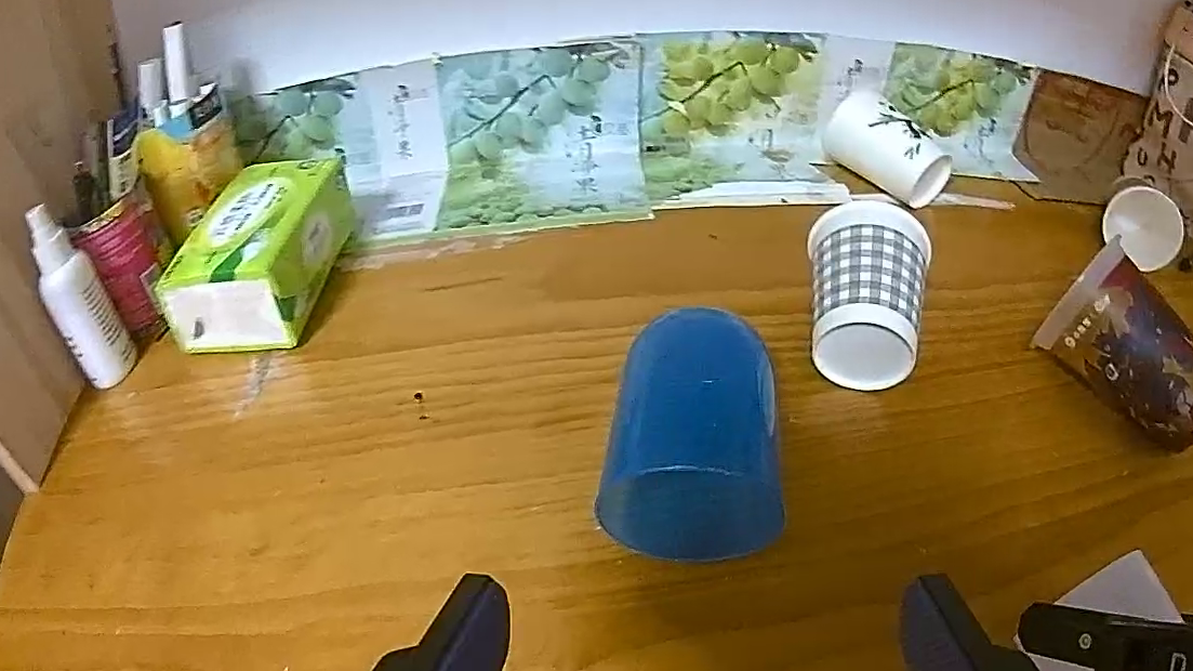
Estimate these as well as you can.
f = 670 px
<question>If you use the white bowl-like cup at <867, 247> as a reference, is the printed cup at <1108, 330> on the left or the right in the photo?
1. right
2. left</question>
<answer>1</answer>
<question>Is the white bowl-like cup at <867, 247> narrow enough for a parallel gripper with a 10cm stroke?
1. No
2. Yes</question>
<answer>2</answer>
